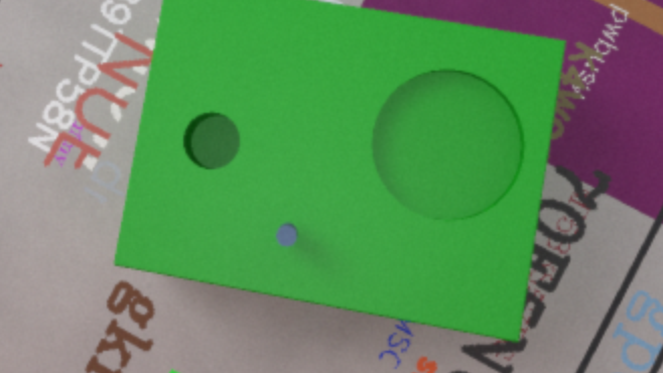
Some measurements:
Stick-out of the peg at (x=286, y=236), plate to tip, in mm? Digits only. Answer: 12
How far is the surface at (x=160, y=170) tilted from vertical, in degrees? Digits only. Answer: 90
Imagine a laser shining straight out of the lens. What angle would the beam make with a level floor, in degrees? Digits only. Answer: 88
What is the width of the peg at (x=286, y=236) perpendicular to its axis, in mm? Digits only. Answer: 5
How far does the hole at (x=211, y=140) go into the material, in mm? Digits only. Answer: 16
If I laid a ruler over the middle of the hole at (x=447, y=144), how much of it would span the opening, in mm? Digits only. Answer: 38
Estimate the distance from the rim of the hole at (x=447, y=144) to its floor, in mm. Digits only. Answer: 4
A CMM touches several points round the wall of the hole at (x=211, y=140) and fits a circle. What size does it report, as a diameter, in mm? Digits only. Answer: 15
